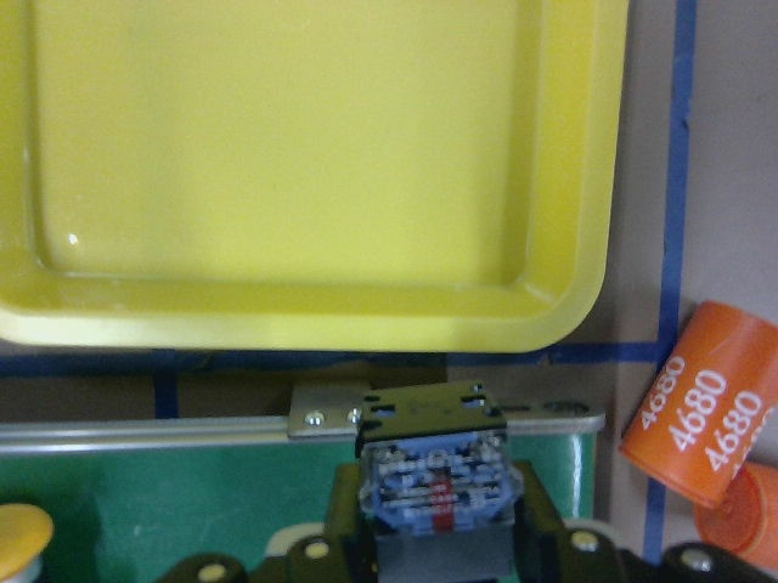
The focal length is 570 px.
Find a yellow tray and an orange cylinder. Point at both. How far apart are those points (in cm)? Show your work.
Yellow tray: at (338, 175), depth ~ 24.8 cm
Orange cylinder: at (689, 436), depth ~ 24.4 cm
Gap across the image ~ 19.0 cm
Depth gap = 24.8 - 24.4 = 0.4 cm
Total distance = sqrt(gap across the image**2 + depth gap**2) = sqrt(19.0**2 + 0.4**2) = 19.0 cm
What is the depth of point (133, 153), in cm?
23.8
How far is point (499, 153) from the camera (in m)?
0.252
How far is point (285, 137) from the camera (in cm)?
24.3
